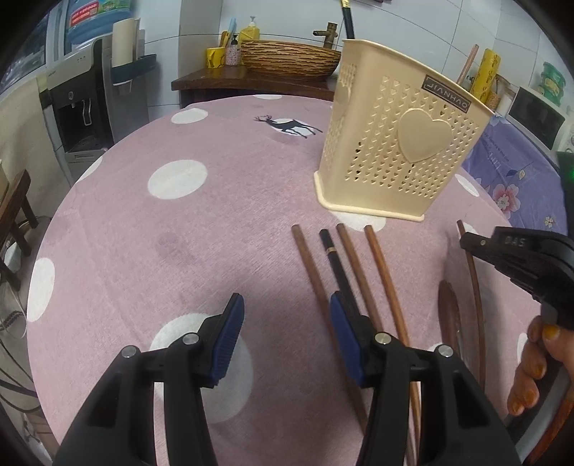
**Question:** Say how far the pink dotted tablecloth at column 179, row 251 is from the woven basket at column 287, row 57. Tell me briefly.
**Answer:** 27.4 inches

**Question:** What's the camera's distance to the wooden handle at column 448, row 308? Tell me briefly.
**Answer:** Approximately 5.7 inches.

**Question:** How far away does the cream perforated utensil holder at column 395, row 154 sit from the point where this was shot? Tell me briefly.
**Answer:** Roughly 6.3 inches from the viewpoint.

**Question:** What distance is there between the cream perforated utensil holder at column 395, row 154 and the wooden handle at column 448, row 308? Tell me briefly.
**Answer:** Around 5.5 inches.

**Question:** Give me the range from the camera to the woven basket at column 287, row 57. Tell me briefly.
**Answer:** Estimated at 20.4 inches.

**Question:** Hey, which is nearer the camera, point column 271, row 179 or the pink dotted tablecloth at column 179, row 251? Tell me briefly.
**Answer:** The pink dotted tablecloth at column 179, row 251 is nearer.

